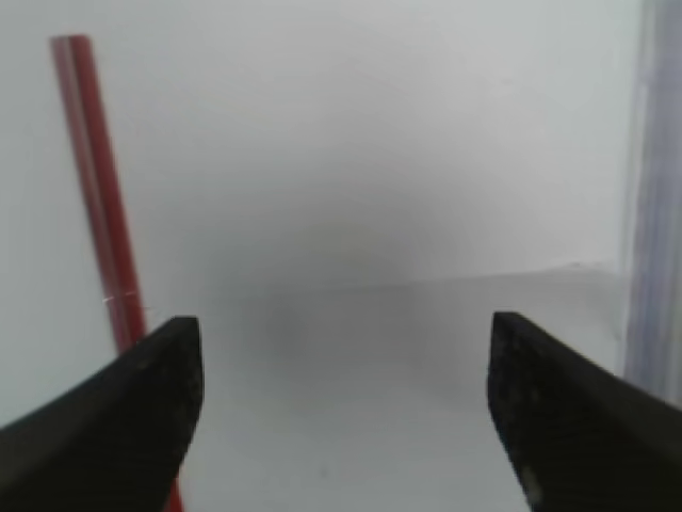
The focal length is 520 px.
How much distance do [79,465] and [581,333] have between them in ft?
0.49

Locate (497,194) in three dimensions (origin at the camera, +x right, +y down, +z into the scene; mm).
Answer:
(46, -11, 156)

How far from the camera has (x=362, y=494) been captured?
7.57 inches

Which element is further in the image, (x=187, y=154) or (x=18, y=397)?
(x=18, y=397)

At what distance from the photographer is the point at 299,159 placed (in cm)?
15.6

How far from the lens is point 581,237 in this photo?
0.16 m

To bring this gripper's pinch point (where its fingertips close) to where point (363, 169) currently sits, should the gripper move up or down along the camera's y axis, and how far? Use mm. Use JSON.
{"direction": "up", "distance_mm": 47}

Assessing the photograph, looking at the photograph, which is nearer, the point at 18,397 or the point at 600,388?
the point at 600,388

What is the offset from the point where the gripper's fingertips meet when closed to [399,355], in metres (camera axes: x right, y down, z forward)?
(0.018, 0.013, 0.053)

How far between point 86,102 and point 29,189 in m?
0.03

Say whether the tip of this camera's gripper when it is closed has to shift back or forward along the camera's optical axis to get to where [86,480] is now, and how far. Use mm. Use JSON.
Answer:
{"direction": "back", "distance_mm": 51}

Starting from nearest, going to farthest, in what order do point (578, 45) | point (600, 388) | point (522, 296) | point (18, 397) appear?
point (600, 388), point (578, 45), point (522, 296), point (18, 397)

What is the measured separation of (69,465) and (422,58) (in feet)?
0.41

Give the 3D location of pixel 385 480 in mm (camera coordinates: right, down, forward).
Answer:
(16, 90, 190)

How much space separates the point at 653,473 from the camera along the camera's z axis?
0.06 metres

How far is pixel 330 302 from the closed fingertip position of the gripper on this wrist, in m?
0.05

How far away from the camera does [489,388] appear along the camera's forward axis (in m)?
0.12

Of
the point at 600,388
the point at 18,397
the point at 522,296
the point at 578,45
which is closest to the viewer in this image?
the point at 600,388

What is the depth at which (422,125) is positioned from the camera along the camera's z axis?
151 millimetres

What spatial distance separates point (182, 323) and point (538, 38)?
0.12m

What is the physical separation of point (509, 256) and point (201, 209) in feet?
0.32

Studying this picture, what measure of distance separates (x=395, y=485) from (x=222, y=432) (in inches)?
2.58

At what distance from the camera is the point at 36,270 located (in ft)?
0.56

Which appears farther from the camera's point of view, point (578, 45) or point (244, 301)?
point (244, 301)

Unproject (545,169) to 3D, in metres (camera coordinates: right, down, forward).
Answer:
(0.059, -0.018, 0.153)

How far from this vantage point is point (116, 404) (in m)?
0.08

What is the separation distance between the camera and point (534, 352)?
0.10 metres
